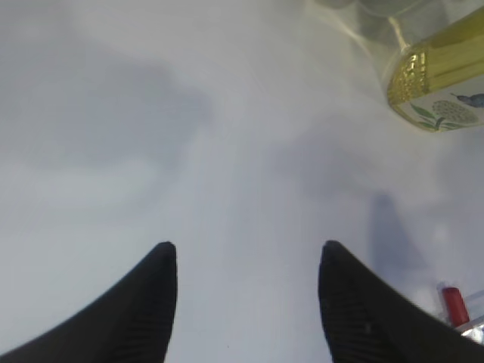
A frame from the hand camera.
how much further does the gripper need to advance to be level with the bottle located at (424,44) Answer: About 0.176 m
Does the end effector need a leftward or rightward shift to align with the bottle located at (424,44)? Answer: Right
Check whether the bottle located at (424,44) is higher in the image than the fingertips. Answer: Yes
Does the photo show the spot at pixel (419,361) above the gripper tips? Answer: No
